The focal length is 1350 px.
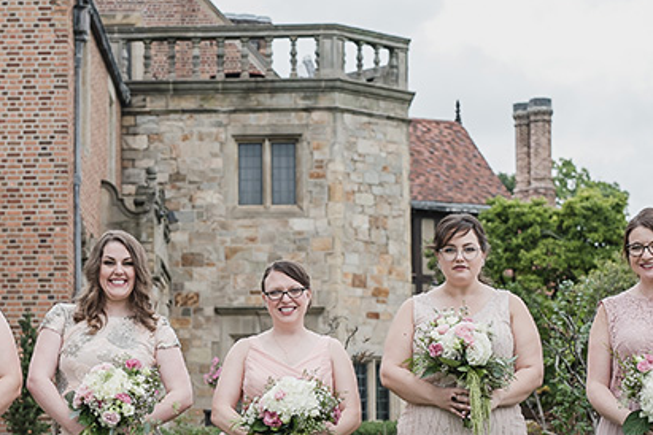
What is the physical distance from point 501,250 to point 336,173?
1219cm

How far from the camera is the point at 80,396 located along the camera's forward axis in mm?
5815

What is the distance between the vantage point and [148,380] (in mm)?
6016

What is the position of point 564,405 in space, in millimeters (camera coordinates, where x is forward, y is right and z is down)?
(13476, 2337, 1858)

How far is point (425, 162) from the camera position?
32174 millimetres

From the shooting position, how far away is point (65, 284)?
55.9 ft

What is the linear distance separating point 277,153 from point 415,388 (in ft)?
55.2

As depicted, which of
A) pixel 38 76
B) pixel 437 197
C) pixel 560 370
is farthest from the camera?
pixel 437 197

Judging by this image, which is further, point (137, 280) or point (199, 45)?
point (199, 45)

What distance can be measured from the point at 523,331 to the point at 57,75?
11.9 metres

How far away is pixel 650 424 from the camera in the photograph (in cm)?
617

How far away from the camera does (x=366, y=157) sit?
2301 cm

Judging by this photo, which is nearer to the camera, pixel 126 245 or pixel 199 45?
pixel 126 245

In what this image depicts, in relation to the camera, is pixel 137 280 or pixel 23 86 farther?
pixel 23 86

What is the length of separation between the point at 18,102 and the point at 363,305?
7688 millimetres

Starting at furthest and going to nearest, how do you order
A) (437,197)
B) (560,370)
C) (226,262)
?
(437,197) > (226,262) > (560,370)

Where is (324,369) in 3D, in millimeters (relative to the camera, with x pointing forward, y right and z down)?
(6249, -7, 702)

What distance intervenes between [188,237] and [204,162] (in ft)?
4.20

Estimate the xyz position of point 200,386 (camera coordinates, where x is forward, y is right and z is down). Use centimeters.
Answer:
(2215, -207, 280)

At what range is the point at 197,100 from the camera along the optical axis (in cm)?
2253

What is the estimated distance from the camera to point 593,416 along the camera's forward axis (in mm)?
12956

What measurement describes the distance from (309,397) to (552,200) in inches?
1332

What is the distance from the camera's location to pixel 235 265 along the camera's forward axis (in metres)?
22.3
